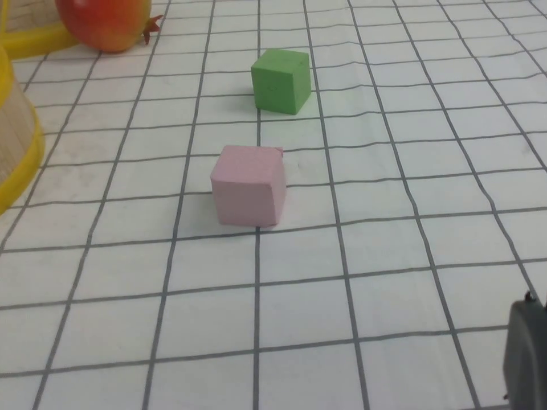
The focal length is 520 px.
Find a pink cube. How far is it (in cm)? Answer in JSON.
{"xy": [249, 175], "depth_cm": 28.6}
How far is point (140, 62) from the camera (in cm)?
45.6
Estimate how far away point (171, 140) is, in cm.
36.9
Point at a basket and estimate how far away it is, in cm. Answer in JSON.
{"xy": [3, 143], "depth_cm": 31.2}
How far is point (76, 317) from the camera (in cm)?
26.0
